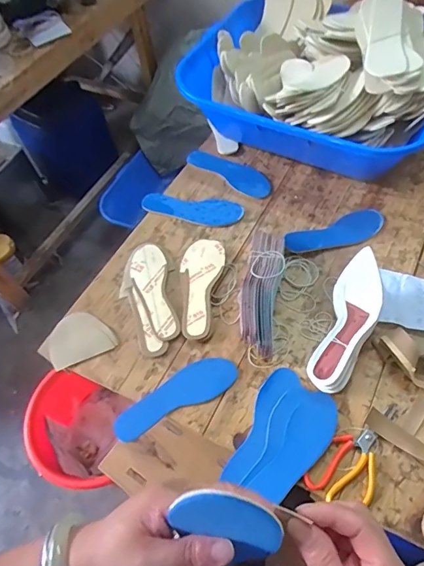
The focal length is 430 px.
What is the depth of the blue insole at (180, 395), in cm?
75.1
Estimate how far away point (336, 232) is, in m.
0.916
